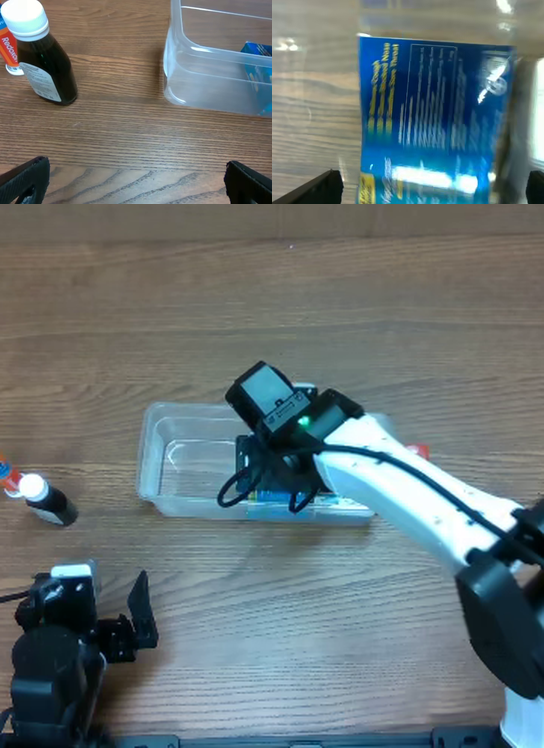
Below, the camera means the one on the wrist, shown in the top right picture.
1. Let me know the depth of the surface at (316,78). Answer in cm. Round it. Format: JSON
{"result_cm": 16}
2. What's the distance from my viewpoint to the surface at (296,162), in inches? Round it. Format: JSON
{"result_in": 7}
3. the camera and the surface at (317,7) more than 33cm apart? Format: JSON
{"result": false}
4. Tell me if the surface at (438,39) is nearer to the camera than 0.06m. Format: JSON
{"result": false}
